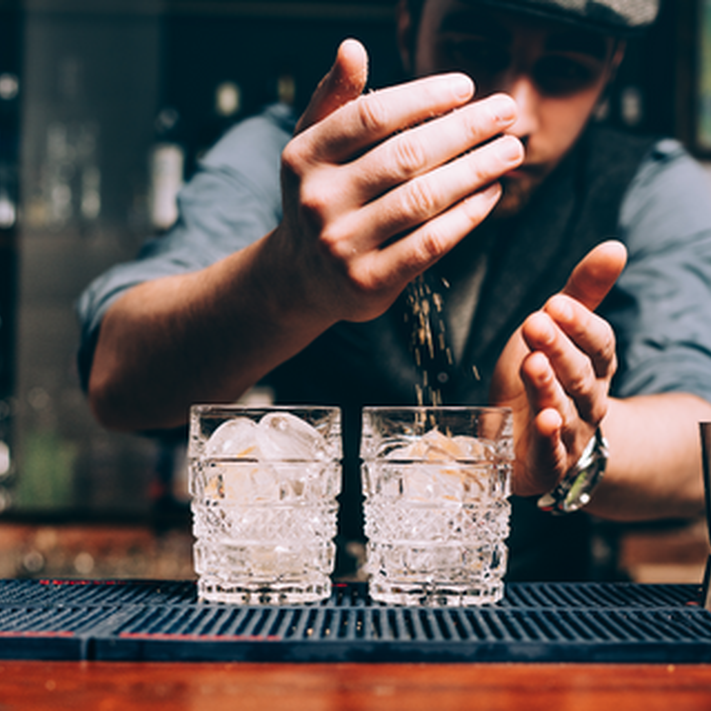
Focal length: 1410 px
I want to know how far pixel [685, 441] is from the camera. Give it in centimeters. Roughly is fine. 93
What's the z-distance of pixel [581, 341] from the camera (centimeters)? Roughly is fine. 71
Compared with the rocks glass at pixel [436, 503], is the gray shirt at pixel [505, 294] closer to the camera? True or false? false
Need the farther of pixel [336, 192] and pixel [518, 241] from the camera. pixel [518, 241]
Please compute the straight-line distance between the rocks glass at pixel [436, 503] and the gray shirt at pixel [505, 294]. Give it in centimeters. Roughly is fine. 34
From pixel [518, 241], how far is pixel [685, 441] (centimeters)? Roughly is fine. 22
How much distance lies between pixel [336, 192] and pixel [581, 341], point to point (centimeters)? Roughly is fine. 15
